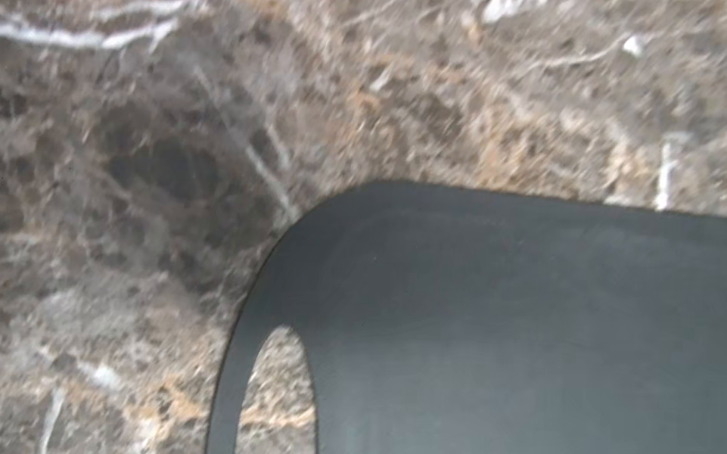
Point [434, 319] sits 0.197 m from the camera.
Point [716, 108] sits deeper in the scene than point [514, 442], by 0.043 m.
From where the picture was taken, point [80, 380] is about 0.167 m away.
A straight line from point [210, 138] to point [716, 108] would be 0.215 m long.
Looking through the camera, point [657, 303] is about 0.218 m away.
Point [520, 223] has a depth from the camera of 0.211 m.
The depth at point [210, 138] is 0.190 m.
The Euclidean distance from point [434, 319] to point [520, 223] measures 0.051 m.
